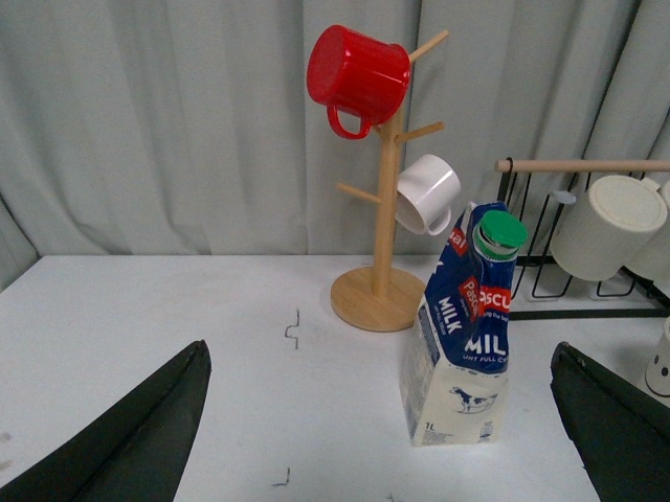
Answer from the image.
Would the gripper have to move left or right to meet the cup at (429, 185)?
Should be right.
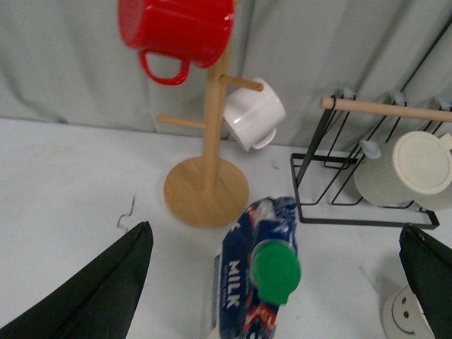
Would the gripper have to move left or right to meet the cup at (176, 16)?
Should be left.
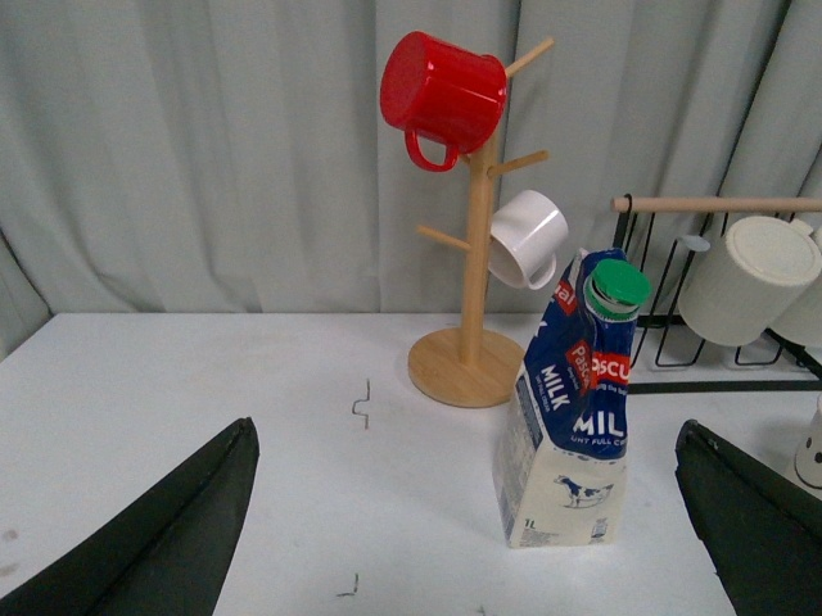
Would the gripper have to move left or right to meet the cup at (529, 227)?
Should be right.
